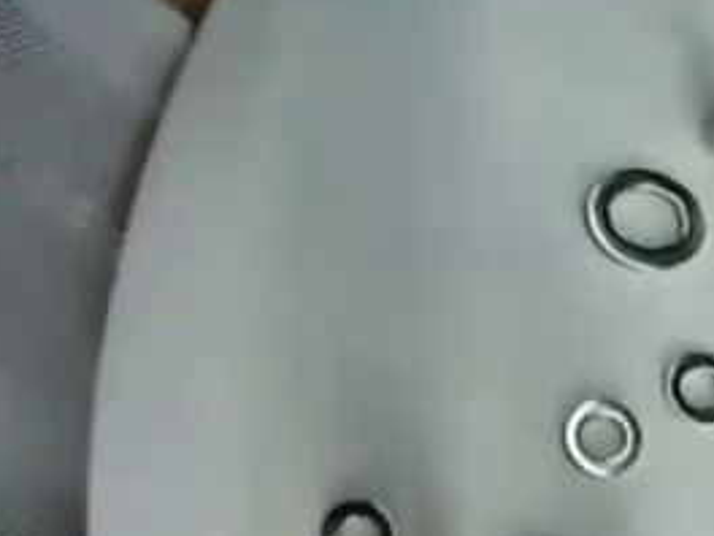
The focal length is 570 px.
[request] the spot at pixel [674, 112] or the spot at pixel [358, 74] nearer to camera
[reply] Between the spot at pixel [674, 112] and the spot at pixel [358, 74], the one closer to the camera is the spot at pixel [674, 112].
[request] Please determine whether the spot at pixel [512, 496] is closer to the camera than the spot at pixel [471, 185]. Return a boolean.
[reply] True
[request] Say whether the spot at pixel [488, 483] sits closer to the lens than the spot at pixel [709, 77] does. Return a boolean.
[reply] True
[request] camera to the spot at pixel [707, 144] distance pls
In inches, please.
[reply] From the look of it, the spot at pixel [707, 144] is 6.2 inches from the camera.
[request] How distant is the spot at pixel [471, 185] from the spot at pixel [674, 112] in inches?
[reply] The segment joining the spot at pixel [674, 112] and the spot at pixel [471, 185] has a length of 3.0 inches.
[request] Please give distance of the spot at pixel [358, 74] from the spot at pixel [488, 483]. In inches, please.
[reply] Taking depth into account, the spot at pixel [358, 74] and the spot at pixel [488, 483] are 6.0 inches apart.
